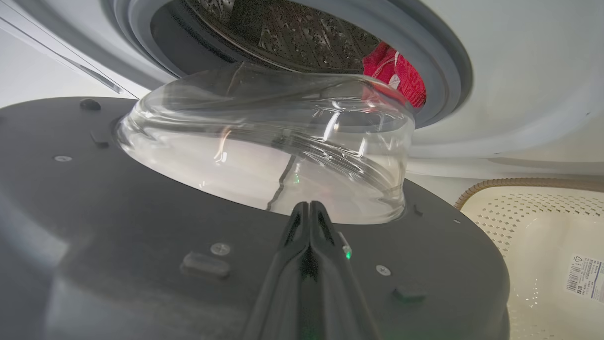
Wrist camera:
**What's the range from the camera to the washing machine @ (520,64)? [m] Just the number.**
0.147

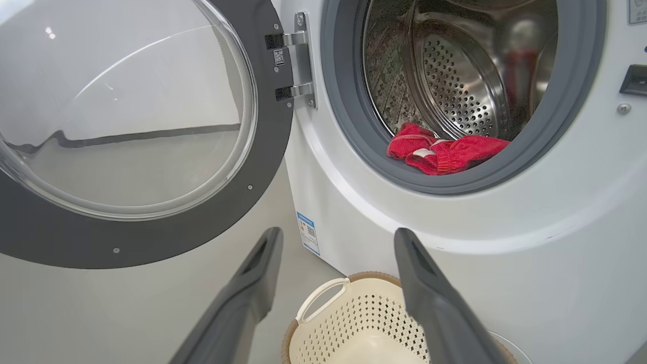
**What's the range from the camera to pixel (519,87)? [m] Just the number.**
0.580

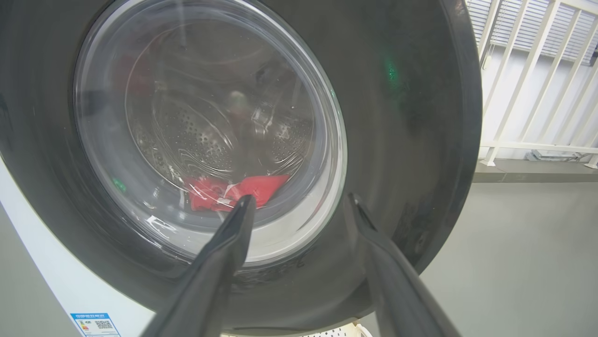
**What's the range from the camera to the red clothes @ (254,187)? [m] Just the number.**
0.406

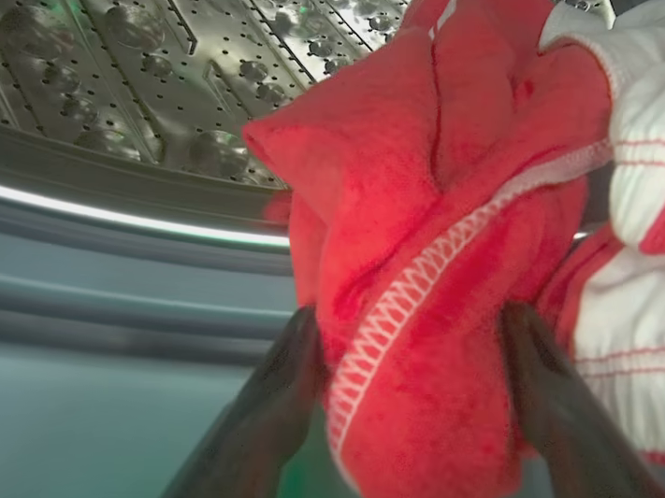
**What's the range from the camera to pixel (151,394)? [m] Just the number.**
0.110

